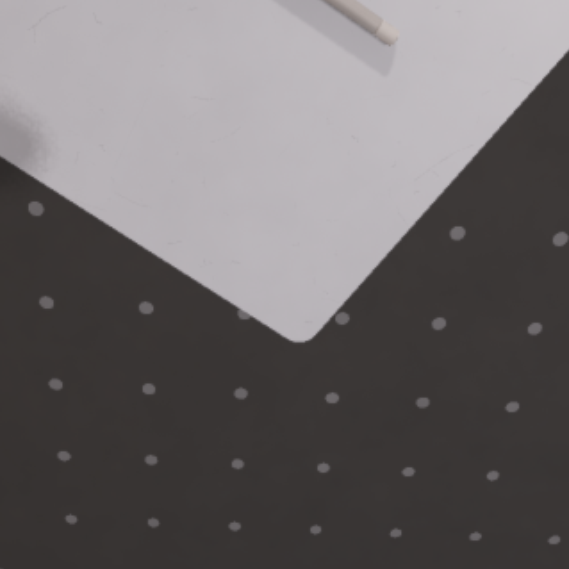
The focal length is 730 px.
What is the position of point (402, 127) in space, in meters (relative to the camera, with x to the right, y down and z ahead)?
(0.062, -0.082, 0.392)

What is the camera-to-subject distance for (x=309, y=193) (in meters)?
0.407

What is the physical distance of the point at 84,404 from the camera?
46.9 centimetres

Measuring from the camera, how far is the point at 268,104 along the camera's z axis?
385 mm

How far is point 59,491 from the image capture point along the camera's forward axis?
0.503m

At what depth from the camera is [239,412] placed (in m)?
0.474

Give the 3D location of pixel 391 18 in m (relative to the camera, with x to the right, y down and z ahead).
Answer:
(0.052, -0.129, 0.368)

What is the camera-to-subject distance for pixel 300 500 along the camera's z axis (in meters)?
0.509

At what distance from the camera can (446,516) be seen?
518mm

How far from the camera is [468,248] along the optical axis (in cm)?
42.3

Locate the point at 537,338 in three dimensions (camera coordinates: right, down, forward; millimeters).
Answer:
(157, 33, 451)

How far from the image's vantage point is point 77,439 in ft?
1.582
